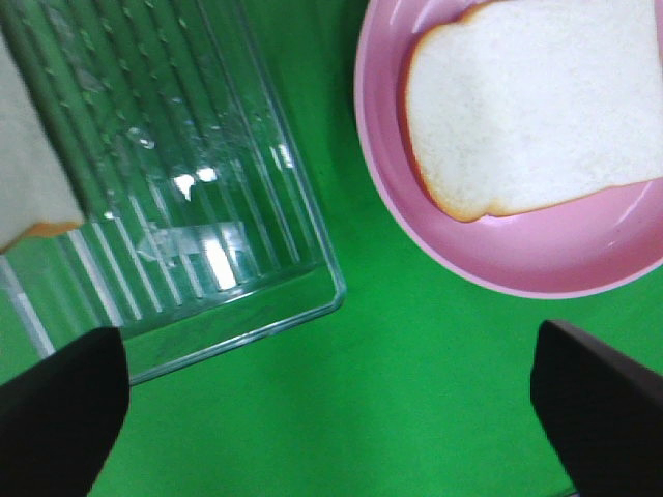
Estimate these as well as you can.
the plate near column 587, row 245 depth from viewpoint = 29.0 cm
the bread slice near column 532, row 98 height off gripper centerline, wrist view = 4.1 cm up
the bread slice near column 532, row 98 offset from gripper (L/R) = 10.3 cm right
the bread slice near column 532, row 98 depth along approach from the gripper tips = 15.8 cm
the plate near column 587, row 245 lateral offset from jaws = 14.8 cm right
